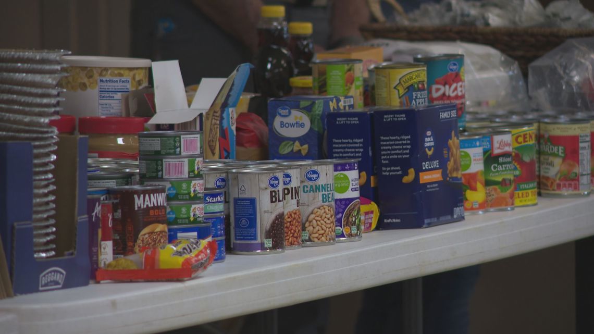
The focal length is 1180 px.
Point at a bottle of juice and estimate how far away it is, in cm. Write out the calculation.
Position in the image: (272, 53)
Edges: (271, 5), (274, 96)
Size in the image = √((274 − 271)² + (96 − 5)²) = 91 px
Real size ≈ 15.4 cm
Depth = focal length × real size ÷ size in the image = 1180 × 15.4 ÷ 91 = 199.7 cm
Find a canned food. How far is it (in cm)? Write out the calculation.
Position in the image: (317, 203)
Edges: (317, 160), (318, 245)
Size in the image = √((318 − 317)² + (245 − 160)²) = 85 px
Real size ≈ 11.4 cm
Depth = focal length × real size ÷ size in the image = 1180 × 11.4 ÷ 85 = 158.3 cm
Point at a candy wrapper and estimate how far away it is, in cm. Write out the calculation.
Position in the image: (162, 262)
Edges: (96, 275), (215, 252)
Size in the image = √((215 − 96)² + (275 − 252)²) = 121 px
Real size ≈ 14.5 cm
Depth = focal length × real size ÷ size in the image = 1180 × 14.5 ÷ 121 = 141.4 cm
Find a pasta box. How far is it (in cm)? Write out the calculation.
Position in the image: (418, 167)
Edges: (417, 109), (420, 226)
Size in the image = √((420 − 417)² + (226 − 109)²) = 117 px
Real size ≈ 16.8 cm
Depth = focal length × real size ÷ size in the image = 1180 × 16.8 ÷ 117 = 169.4 cm
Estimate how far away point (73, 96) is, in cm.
172.1
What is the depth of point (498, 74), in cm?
226.1
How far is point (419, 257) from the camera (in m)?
1.61
